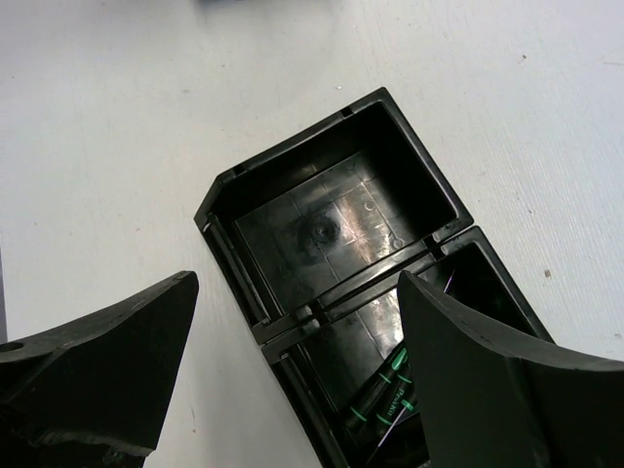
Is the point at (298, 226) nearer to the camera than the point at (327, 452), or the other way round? point at (327, 452)
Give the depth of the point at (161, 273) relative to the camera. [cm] 35
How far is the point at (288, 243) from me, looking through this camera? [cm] 34
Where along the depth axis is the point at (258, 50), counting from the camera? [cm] 38
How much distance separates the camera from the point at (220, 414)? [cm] 32
